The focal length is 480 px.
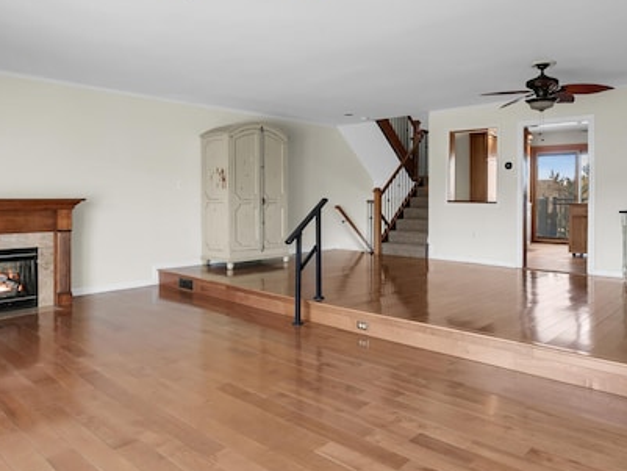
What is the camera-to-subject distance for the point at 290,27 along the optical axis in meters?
4.10

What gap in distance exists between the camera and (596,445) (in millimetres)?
2426

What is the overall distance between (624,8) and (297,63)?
308 cm

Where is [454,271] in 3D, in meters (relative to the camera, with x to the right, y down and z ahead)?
(2.02, 0.51, 6.85)

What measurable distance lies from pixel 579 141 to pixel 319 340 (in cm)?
903

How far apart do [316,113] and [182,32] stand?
430 centimetres

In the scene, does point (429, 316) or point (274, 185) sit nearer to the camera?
point (429, 316)

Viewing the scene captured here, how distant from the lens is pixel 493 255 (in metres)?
7.49

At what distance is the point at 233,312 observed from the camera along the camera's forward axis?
5434 millimetres

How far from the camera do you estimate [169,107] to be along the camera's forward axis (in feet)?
23.5

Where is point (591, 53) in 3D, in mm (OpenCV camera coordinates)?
(2851, -1858, 4745)

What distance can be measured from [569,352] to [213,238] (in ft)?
17.3

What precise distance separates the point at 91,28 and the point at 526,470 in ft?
14.8

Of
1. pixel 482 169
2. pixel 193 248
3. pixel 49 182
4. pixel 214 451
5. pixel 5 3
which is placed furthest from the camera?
pixel 482 169

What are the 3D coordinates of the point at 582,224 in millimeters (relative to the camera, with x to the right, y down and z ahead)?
(4894, -205, 8585)

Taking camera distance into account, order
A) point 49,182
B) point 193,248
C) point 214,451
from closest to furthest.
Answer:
1. point 214,451
2. point 49,182
3. point 193,248

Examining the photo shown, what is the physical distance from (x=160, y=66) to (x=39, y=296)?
299 cm

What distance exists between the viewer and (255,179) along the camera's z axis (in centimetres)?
734

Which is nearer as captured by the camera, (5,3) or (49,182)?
(5,3)

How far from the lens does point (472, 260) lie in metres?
7.73

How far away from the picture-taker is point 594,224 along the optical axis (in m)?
6.53

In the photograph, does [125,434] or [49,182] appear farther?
[49,182]

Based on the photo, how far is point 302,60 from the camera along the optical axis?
5.11 meters
